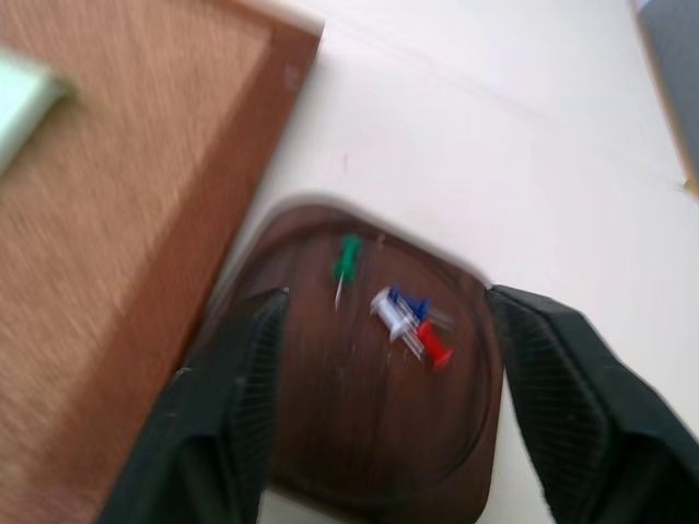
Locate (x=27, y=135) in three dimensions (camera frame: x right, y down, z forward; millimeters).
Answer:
(-97, -38, 127)

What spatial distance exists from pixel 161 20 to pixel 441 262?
149 mm

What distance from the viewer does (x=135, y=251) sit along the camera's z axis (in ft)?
0.399

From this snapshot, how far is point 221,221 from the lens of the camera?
0.134 meters

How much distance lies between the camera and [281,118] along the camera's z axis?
165mm

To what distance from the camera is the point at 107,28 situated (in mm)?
160

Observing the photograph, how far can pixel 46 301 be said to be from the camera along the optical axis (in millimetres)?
107

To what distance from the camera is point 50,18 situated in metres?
0.152

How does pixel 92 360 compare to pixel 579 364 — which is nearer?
pixel 579 364

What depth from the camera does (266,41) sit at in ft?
0.610

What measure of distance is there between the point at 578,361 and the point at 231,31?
0.184 metres

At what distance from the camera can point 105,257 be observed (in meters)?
0.118

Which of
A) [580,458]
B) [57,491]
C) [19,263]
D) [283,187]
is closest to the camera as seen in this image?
[580,458]

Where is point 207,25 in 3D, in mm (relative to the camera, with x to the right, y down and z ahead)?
(-60, -100, 179)

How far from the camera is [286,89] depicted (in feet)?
0.571

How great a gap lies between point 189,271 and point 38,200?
47mm

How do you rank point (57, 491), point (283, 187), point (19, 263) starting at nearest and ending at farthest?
point (57, 491)
point (19, 263)
point (283, 187)

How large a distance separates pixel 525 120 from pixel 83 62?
8.92 inches

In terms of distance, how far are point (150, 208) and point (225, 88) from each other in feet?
0.209

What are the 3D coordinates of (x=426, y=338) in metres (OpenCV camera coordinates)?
(0.027, 0.027, 0.150)

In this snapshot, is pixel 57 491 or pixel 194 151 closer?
pixel 57 491

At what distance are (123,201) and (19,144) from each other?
0.034m

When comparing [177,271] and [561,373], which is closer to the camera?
[561,373]
